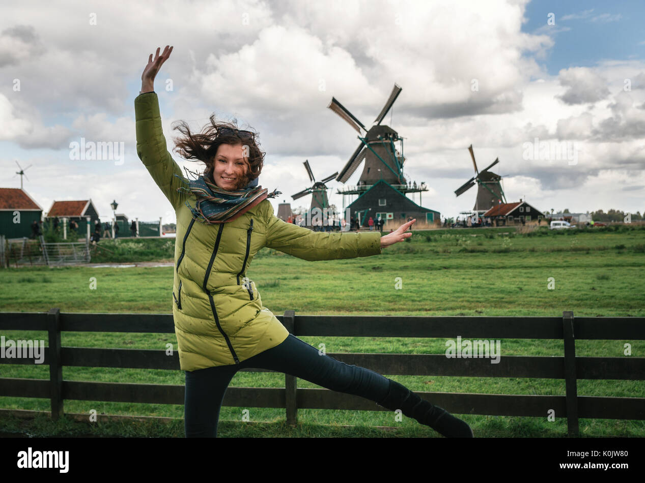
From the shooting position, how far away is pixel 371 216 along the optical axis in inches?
2088

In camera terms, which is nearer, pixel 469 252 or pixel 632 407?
pixel 632 407

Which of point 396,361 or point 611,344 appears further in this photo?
point 611,344

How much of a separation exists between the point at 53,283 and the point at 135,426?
55.0ft

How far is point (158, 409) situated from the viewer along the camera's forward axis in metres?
5.89

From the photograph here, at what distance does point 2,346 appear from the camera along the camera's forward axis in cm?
545

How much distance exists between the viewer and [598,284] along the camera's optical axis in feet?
50.7

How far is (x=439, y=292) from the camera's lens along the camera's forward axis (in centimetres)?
1501

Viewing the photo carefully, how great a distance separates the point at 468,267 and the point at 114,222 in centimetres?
3157

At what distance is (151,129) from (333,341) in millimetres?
7031

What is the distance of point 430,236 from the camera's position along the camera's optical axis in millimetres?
33715

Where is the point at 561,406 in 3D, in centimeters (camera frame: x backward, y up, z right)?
(-428, -137, 198)

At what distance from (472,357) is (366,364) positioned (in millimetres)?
903

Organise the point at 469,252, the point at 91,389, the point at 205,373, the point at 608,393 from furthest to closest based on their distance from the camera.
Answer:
the point at 469,252, the point at 608,393, the point at 91,389, the point at 205,373

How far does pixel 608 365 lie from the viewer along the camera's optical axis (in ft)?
13.7

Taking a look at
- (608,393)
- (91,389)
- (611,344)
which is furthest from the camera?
(611,344)

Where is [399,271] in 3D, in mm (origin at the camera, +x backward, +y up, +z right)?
(-20545, -1181, 3050)

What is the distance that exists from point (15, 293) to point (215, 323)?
1676 cm

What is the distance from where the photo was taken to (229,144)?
3.04 meters

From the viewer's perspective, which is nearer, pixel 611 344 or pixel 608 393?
pixel 608 393

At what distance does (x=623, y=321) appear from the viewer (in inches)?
160

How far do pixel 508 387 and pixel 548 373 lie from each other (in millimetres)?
2463
